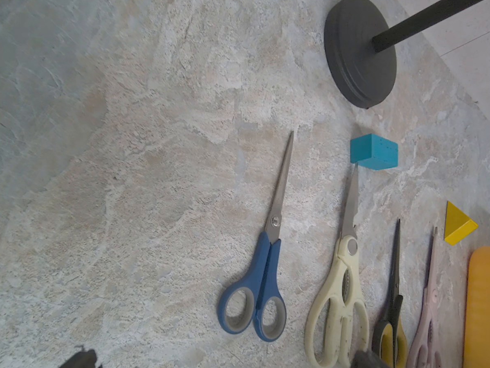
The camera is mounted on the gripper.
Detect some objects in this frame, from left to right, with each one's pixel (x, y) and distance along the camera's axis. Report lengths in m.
blue-handled scissors: [259, 285], 0.216 m
teal block: [371, 151], 0.278 m
yellow triangular block: [458, 225], 0.393 m

